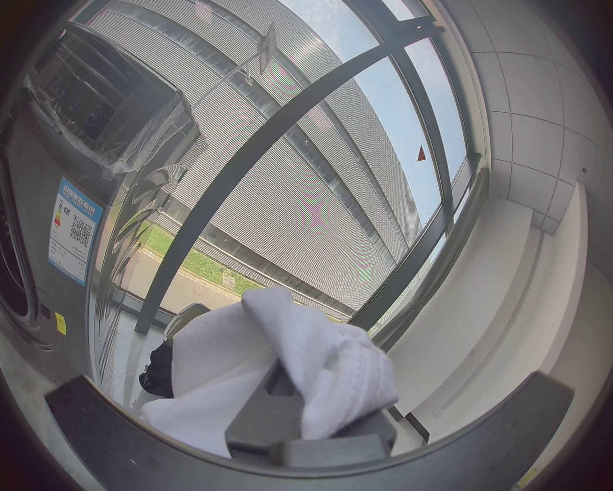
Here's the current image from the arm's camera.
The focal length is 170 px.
Tell me the distance from the viewpoint to pixel (456, 275).
Answer:
1.441 m
Say the depth of pixel (393, 268).
Answer:
1.406 m
Pixel (315, 280) — depth?
Answer:
0.991 m
How far away from the viewer does pixel (313, 179) sit?
Answer:
0.742 m
What's the distance between pixel (426, 336) and pixel (349, 97)?
Answer:
2.117 m
Camera distance of pixel (201, 285)?
Answer:
0.660 m
